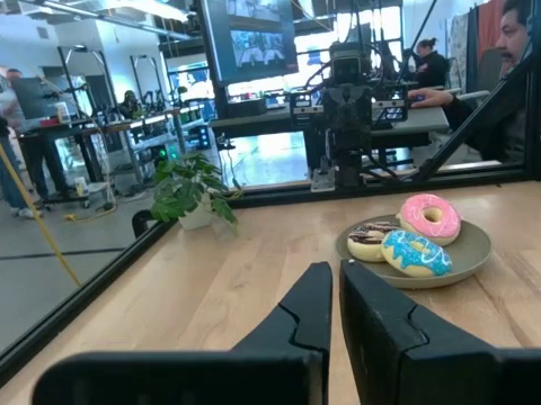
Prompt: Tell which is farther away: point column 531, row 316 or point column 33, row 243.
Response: point column 33, row 243

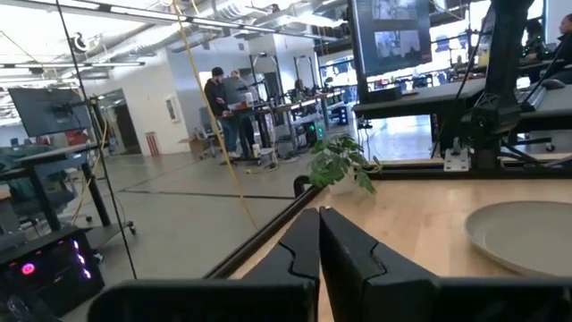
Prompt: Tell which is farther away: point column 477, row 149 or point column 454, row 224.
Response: point column 477, row 149

